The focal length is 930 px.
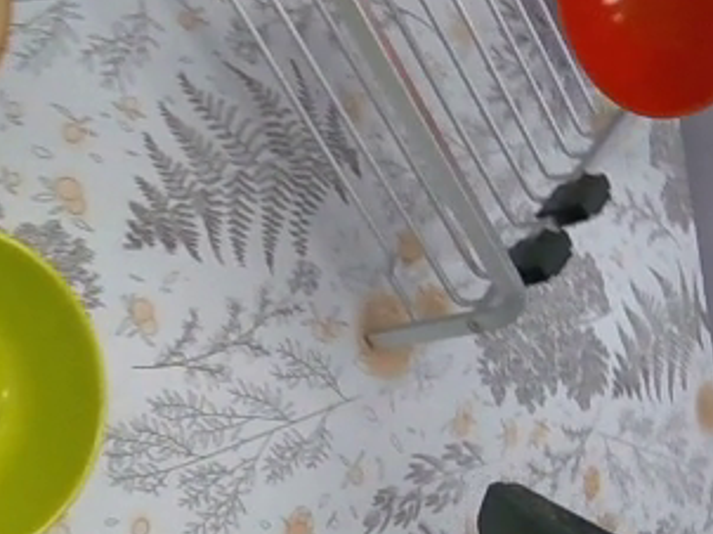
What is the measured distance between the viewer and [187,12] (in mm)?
438

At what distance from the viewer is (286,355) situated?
44.9 cm

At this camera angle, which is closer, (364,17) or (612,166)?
(364,17)

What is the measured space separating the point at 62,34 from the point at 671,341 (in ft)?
1.676

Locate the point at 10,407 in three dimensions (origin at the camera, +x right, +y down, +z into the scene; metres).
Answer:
(-0.128, 0.051, 0.328)

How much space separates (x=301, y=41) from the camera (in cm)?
48.5

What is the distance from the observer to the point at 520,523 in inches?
5.26

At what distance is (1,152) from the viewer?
0.358 meters

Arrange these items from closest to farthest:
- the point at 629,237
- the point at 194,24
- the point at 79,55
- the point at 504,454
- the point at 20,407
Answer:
1. the point at 20,407
2. the point at 79,55
3. the point at 194,24
4. the point at 504,454
5. the point at 629,237

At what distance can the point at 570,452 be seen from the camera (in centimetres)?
61.0

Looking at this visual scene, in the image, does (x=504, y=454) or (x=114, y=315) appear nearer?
(x=114, y=315)

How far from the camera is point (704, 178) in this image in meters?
0.811

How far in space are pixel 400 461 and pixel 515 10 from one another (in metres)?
0.305

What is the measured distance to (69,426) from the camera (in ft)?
1.041

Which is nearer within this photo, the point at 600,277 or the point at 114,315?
the point at 114,315

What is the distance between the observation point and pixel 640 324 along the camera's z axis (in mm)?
694

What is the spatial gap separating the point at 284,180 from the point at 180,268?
0.080 metres

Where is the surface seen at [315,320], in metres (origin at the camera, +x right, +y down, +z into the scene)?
(-0.021, 0.027, 0.466)

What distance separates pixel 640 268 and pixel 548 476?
18.9 cm

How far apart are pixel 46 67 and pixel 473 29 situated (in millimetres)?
295

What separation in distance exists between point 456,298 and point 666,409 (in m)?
0.271

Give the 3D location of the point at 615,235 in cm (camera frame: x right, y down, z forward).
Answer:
(17.6, -2.0, 68.2)

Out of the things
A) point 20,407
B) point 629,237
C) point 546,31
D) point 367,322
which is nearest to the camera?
point 20,407
